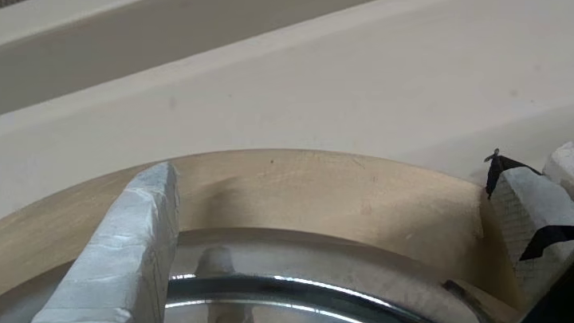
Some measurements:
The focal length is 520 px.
1. Estimate depth: the spot at 14,292. Give it in inches. Round it. Number only.
5
2. How far off is the spot at 190,234 from whoever took this picture, in inches? Round it. Number only.
5
3. Estimate how far the spot at 14,292 lies from the spot at 190,234 in the physical scene. Give it in inches. Round it. Number only.
2
4. So how far away from us is the spot at 481,40 in this picture, in inches? Round it. Number only.
6
